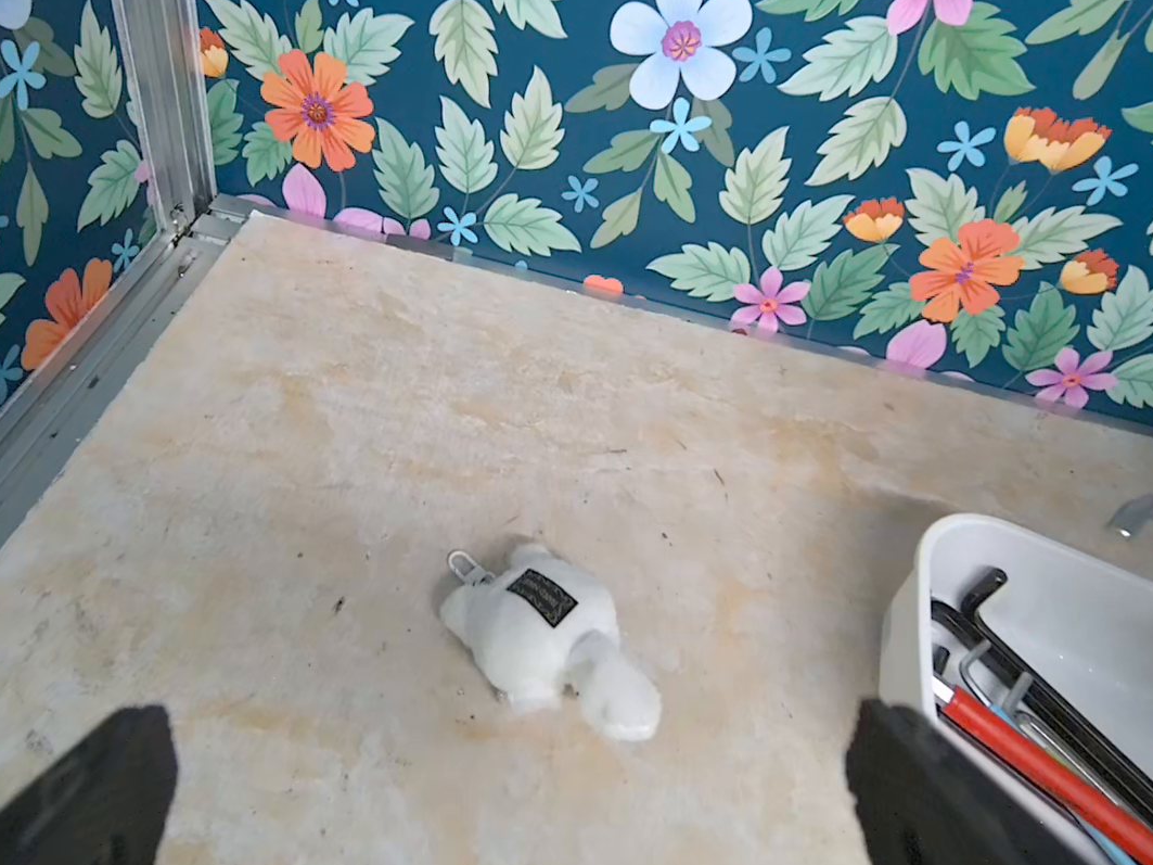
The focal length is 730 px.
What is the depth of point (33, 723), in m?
0.304
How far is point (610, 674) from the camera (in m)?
0.304
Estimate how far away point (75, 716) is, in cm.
30.8
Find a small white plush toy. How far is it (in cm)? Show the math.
Pixel: (534, 617)
Edges: (496, 688), (611, 598)
Apparent size = sqrt((611 - 496)^2 + (688 - 598)^2) = 146 px
Physical size: about 6.3 cm
Distance = focal length * physical size / apparent size = 730 * 6.3 / 146 = 31.5 cm
